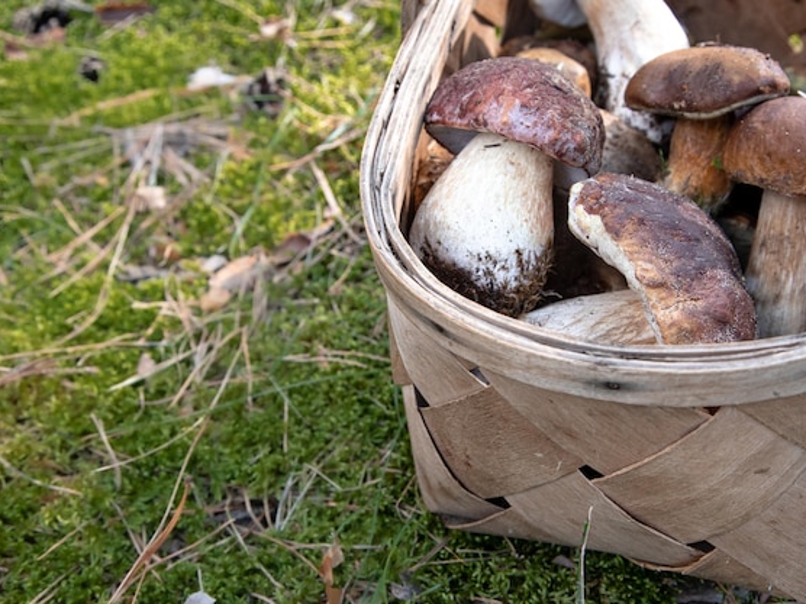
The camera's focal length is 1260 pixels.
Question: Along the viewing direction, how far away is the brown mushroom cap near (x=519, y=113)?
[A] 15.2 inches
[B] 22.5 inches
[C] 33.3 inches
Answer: B

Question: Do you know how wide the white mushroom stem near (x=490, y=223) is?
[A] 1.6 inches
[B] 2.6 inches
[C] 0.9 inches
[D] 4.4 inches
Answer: B

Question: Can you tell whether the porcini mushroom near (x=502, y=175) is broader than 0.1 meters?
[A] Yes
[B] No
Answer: B

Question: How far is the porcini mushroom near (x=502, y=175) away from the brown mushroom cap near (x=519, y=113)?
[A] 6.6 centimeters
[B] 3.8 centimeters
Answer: B

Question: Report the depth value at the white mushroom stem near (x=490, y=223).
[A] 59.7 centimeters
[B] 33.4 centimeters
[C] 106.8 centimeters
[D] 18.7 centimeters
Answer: A

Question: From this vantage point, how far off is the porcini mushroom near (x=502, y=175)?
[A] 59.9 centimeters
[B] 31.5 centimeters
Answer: A

